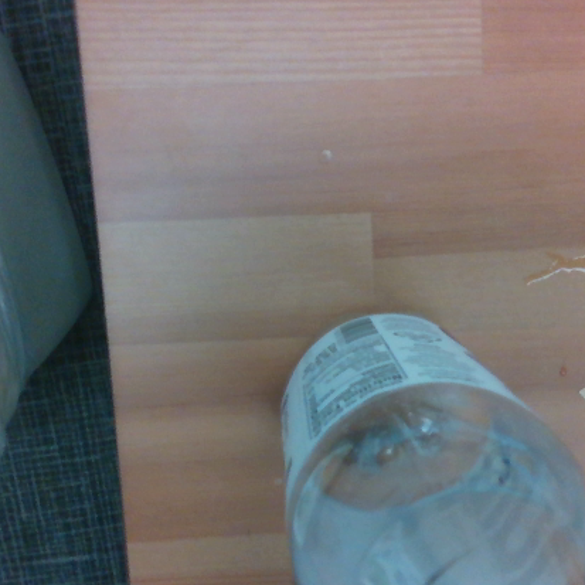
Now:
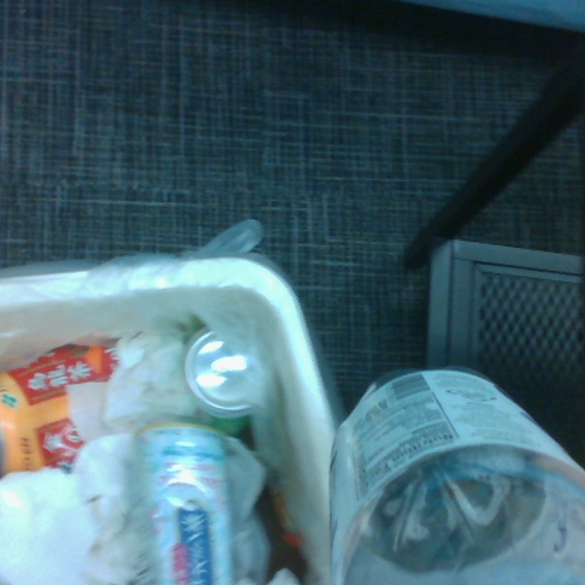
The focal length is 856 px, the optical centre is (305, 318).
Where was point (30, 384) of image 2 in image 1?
out of view
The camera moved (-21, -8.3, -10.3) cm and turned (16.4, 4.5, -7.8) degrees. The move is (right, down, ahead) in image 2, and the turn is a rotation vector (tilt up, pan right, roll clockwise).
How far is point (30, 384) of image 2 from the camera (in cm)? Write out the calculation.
Same point in image 1: out of view, so can't triangulate
Depth ~ 59.3 cm
